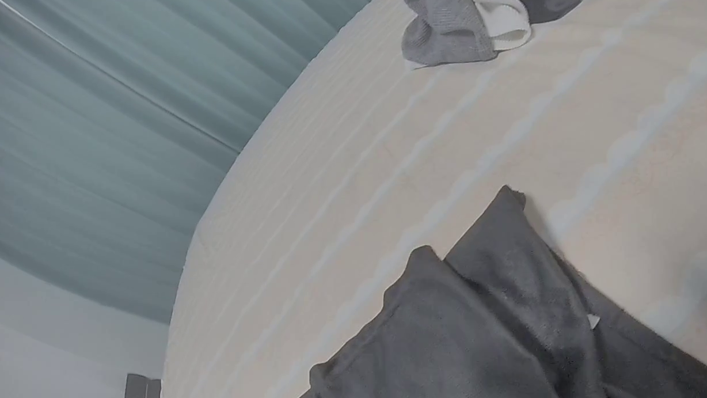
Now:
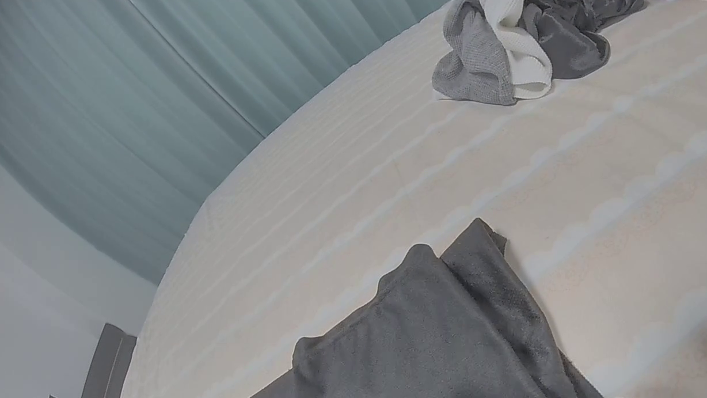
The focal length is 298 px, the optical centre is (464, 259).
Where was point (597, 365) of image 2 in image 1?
[651, 307]
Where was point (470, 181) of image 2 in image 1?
[469, 144]
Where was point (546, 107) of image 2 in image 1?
[531, 54]
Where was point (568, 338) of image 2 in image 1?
[613, 287]
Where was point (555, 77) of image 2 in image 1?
[533, 22]
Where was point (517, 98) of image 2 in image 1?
[498, 50]
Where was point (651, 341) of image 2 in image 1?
[701, 273]
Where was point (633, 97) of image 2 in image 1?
[621, 28]
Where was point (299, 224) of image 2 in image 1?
[296, 228]
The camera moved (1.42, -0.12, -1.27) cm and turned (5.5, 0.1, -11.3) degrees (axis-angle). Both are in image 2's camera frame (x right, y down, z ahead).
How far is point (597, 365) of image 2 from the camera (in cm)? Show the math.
Same point in image 1: (651, 307)
Lens distortion: too large to triangulate
Estimated depth ≈ 13.0 cm
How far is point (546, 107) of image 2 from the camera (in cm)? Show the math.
Same point in image 1: (531, 54)
Lens distortion: too large to triangulate
Estimated depth ≈ 25.5 cm
